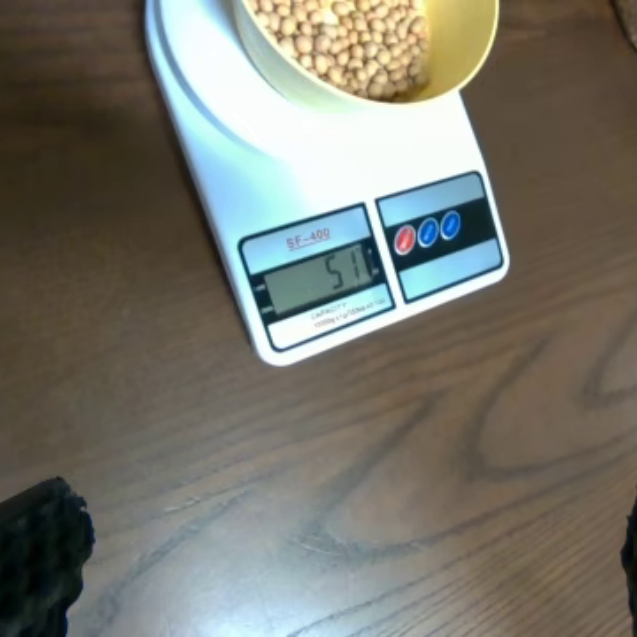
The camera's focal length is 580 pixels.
| the white scale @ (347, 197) z-depth (centimeters) | 28.5 |
| in-plane offset from the gripper axis to the white scale (centimeters; count left and up as positive) | (0.7, 0.0) |
| the pale yellow bowl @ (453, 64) left-right relation to gripper | right |
| forward gap from the gripper tips along the approach axis to the pale yellow bowl (centimeters) | 21.1 |
